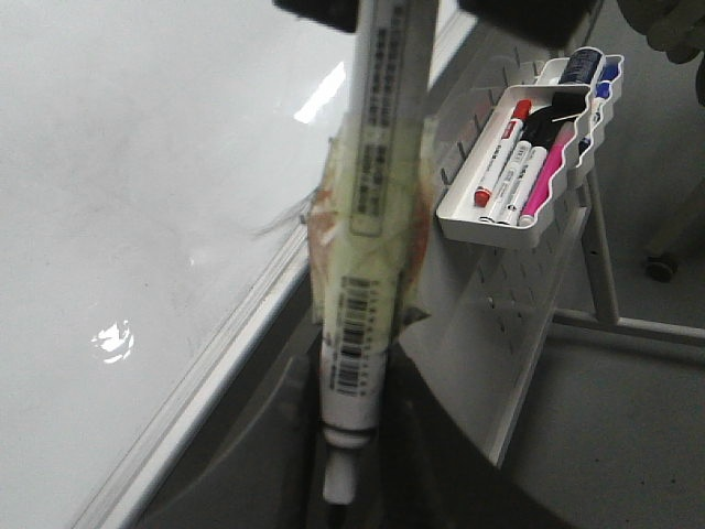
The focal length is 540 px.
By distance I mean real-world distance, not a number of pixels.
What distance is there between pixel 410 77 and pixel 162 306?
0.19 m

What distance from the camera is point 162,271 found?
9.89 inches

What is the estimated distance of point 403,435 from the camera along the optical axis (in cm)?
8.6

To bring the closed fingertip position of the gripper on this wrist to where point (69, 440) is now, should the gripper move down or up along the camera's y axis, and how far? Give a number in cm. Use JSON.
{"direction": "down", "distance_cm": 4.4}

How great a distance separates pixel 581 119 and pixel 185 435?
1.430 ft

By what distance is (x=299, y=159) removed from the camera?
30.4 cm

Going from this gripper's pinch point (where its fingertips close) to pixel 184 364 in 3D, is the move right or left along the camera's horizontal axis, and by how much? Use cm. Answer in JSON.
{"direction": "left", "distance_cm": 7.5}

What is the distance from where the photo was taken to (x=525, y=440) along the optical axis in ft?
3.24

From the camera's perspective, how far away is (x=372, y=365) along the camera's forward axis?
109mm

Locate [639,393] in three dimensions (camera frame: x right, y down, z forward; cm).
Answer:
(51.1, 27.0, 97.8)

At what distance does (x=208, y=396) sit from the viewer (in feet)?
0.78

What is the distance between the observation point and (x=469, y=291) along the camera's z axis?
53.5cm

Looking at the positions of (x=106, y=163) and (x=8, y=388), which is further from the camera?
(x=106, y=163)

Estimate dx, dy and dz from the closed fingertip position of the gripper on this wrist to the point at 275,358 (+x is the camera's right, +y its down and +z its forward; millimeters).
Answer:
(-38, 25, 156)

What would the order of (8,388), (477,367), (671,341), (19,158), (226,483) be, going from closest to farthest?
(226,483), (8,388), (19,158), (477,367), (671,341)

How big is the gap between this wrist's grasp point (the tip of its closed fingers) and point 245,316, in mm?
152

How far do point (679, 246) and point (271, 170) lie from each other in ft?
3.94

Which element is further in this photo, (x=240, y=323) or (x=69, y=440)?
(x=240, y=323)

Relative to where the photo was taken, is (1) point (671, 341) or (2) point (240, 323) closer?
(2) point (240, 323)

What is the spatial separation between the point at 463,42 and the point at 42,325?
32.3 cm

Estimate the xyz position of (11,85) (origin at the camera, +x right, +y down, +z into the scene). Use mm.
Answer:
(-153, -70, 245)

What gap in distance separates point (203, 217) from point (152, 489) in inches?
4.78

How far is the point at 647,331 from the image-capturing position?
1.01 metres

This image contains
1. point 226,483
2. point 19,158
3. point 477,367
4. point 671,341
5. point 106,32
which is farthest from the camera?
point 671,341

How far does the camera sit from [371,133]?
9.8cm

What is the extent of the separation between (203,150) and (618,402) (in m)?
0.95

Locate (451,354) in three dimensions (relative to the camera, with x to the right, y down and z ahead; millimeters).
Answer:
(93, 106, 513)
